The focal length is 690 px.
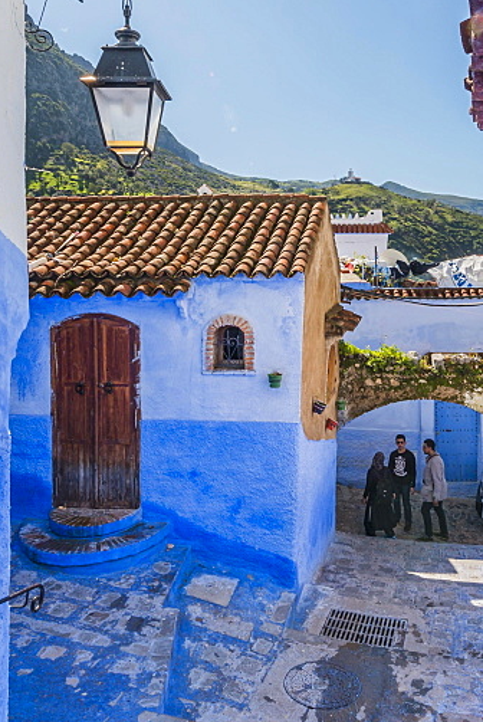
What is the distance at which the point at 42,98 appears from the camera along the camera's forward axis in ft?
112

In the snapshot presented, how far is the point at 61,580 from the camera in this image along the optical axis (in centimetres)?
821

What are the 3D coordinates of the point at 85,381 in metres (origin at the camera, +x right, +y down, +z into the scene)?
(-1.99, 0.21, 9.31)

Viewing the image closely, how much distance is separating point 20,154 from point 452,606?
24.5ft

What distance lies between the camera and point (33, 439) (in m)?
9.57

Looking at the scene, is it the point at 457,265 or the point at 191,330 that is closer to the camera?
the point at 191,330

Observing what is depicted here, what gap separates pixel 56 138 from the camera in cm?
3379

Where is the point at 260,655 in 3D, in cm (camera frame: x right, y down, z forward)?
(23, 287, 741)

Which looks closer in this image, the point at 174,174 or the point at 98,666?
the point at 98,666

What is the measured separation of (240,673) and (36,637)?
1958 millimetres

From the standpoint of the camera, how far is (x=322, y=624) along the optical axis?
8.32 m

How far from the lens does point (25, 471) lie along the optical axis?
9625 mm

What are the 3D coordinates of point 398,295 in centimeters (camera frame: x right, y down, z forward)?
(356, -152, 1535)

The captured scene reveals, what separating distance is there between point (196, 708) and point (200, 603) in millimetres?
1637

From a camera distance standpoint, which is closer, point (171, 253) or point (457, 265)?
point (171, 253)

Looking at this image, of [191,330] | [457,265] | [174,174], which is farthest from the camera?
[174,174]

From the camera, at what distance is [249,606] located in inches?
323

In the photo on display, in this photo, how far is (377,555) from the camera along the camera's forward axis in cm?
1121

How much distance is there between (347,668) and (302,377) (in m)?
3.23

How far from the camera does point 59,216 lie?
10828 mm

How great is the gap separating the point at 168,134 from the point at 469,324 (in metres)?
42.2

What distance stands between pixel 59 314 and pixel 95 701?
4618mm

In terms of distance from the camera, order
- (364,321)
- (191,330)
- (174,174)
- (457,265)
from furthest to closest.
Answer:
1. (174,174)
2. (457,265)
3. (364,321)
4. (191,330)
